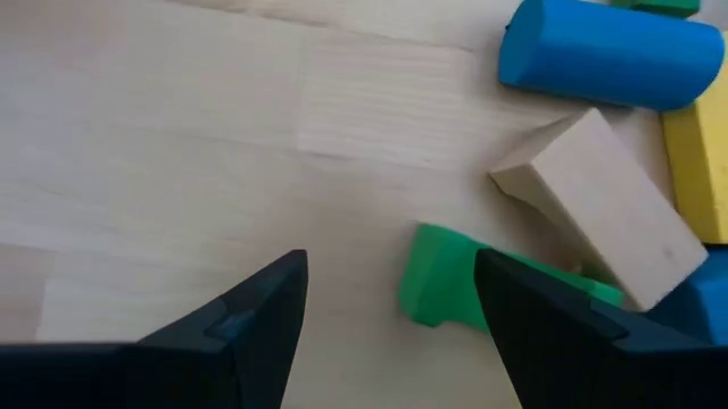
The approach depth from the fingertips to the blue cylinder near (615, 51) is about 0.029 metres.
Your fingertips get to the green block near (438, 289) if you move the hand 0.013 metres to the right, 0.011 metres down and 0.003 metres forward.
From the hand's current position, the blue cylinder near (615, 51) is to the right.
The left/right gap between the gripper fingers and the bare wooden block near (597, 205) measures 0.062 metres to the right.
Along the tool axis, the bare wooden block near (597, 205) sits beyond the tool tip by 0.009 metres.
